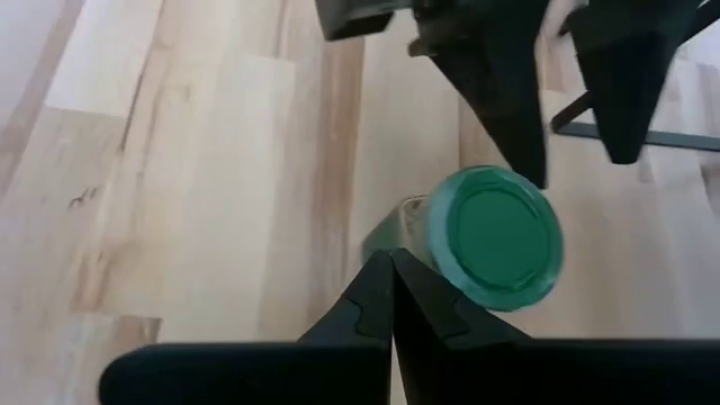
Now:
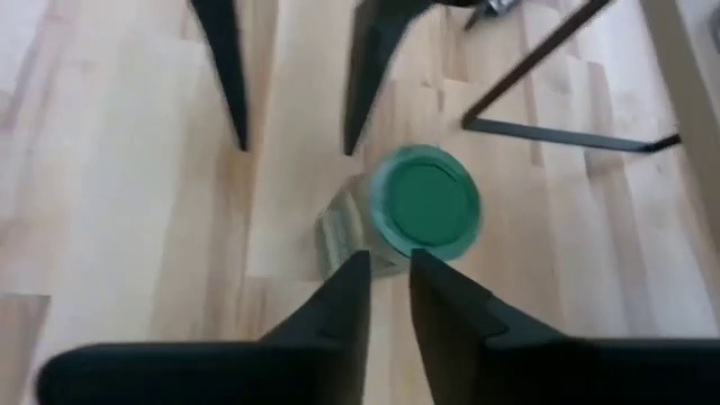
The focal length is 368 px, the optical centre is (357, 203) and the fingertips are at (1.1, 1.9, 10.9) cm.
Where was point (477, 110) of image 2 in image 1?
[570, 116]
